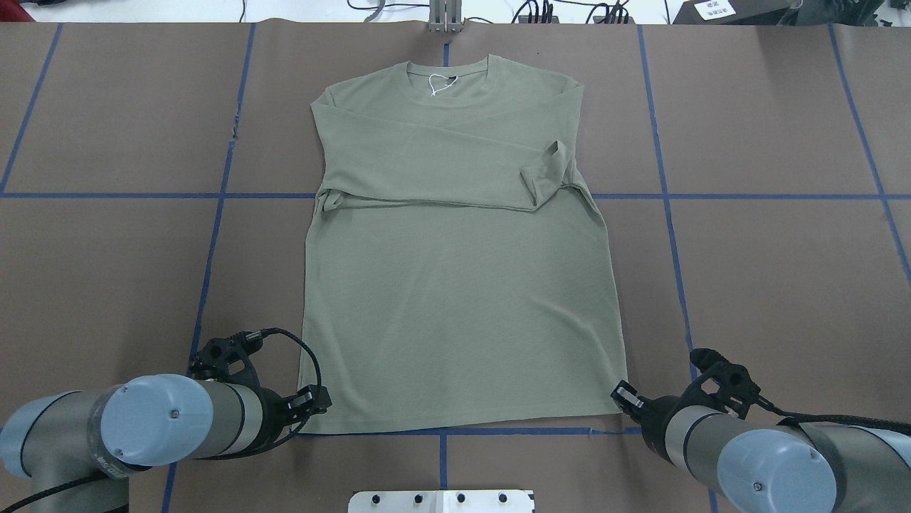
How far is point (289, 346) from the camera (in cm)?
80.1
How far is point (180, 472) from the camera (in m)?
0.735
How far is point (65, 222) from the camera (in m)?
0.868
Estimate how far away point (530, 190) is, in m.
0.890
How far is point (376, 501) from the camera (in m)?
0.710
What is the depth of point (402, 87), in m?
0.978
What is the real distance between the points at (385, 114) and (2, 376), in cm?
75.0
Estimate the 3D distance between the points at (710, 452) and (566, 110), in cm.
66.8
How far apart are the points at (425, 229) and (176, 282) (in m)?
0.426
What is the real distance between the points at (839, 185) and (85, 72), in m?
1.461
